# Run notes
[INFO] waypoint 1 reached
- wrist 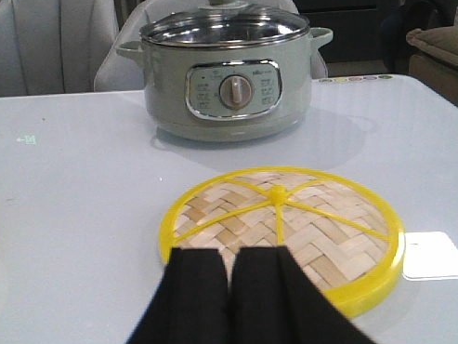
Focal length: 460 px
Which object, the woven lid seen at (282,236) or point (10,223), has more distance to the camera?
point (10,223)
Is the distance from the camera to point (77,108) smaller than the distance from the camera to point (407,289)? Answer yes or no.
no
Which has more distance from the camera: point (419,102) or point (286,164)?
point (419,102)
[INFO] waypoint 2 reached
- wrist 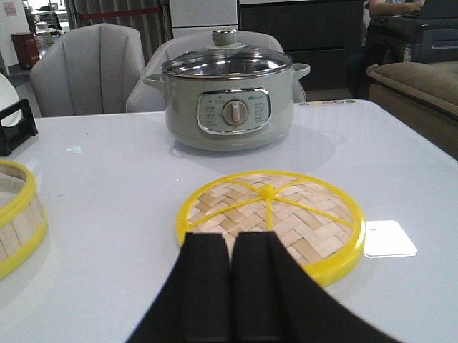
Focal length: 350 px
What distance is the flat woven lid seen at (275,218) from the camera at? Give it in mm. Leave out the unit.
381
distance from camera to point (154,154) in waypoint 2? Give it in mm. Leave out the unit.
637
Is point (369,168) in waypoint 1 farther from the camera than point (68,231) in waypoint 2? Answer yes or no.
yes
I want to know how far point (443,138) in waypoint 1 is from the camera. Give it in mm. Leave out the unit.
614
